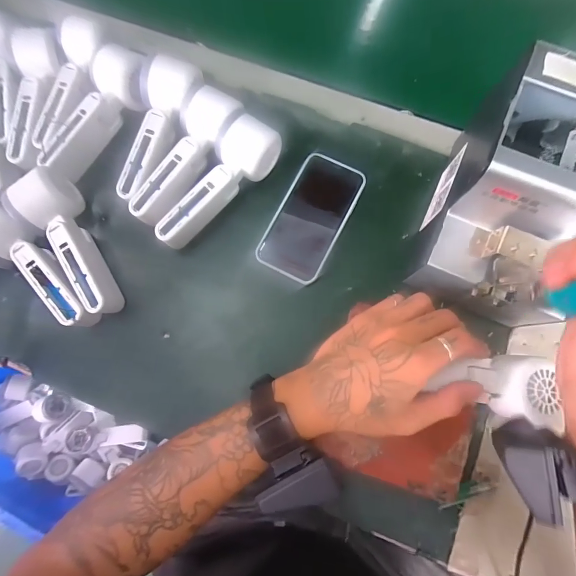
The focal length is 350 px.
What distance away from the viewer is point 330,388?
27.6cm

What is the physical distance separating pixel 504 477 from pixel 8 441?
94.0 centimetres

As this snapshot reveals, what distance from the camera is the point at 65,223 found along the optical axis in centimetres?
35.0

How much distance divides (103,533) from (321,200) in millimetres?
356

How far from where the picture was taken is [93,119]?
1.263ft

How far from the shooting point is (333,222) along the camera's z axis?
1.255ft

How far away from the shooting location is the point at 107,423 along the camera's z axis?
2.476ft

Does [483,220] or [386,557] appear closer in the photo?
[483,220]

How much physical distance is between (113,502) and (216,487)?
8.1cm

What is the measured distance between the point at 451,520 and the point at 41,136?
568mm

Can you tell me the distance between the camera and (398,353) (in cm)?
26.0

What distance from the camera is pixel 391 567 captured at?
431 mm

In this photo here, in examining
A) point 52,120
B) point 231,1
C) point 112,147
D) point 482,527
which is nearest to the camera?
point 482,527

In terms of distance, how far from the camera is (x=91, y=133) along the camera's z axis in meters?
0.390

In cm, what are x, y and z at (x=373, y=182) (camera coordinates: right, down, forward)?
(9.8, -12.1, 39.9)

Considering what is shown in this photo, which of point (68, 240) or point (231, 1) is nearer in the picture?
point (68, 240)

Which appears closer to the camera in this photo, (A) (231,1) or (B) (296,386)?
(B) (296,386)

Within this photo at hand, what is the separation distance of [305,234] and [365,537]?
0.387 meters

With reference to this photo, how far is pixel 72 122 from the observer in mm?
372

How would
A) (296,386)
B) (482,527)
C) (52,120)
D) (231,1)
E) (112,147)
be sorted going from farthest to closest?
(231,1) > (112,147) > (52,120) > (482,527) > (296,386)

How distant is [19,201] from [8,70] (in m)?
0.165

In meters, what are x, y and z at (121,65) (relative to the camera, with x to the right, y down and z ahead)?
(-0.175, -0.233, 0.363)

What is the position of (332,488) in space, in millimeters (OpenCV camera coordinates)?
(33, 151, 260)
